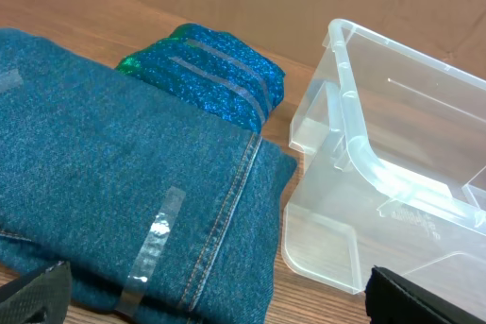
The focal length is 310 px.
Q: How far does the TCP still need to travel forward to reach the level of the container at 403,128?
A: 326 mm
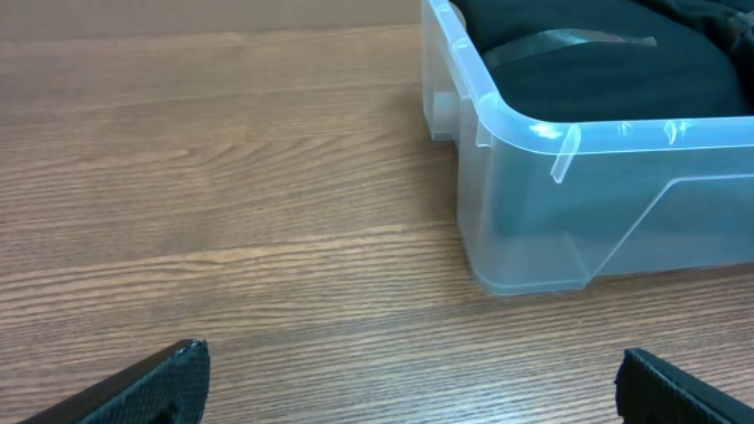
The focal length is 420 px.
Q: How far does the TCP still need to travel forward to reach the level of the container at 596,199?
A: 112 mm
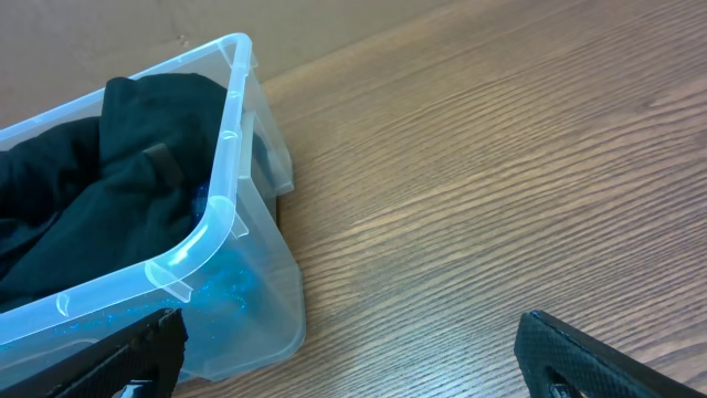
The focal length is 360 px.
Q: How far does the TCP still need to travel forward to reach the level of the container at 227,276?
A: 74 mm
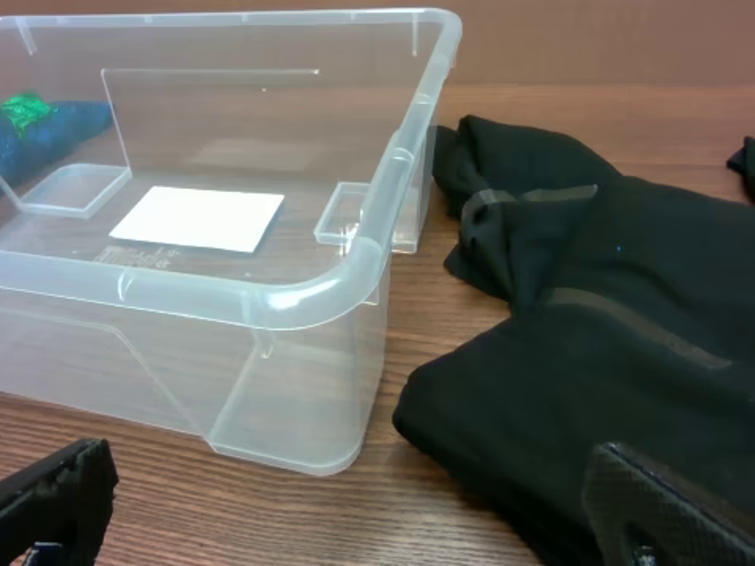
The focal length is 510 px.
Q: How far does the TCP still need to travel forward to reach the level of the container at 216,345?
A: 86 mm
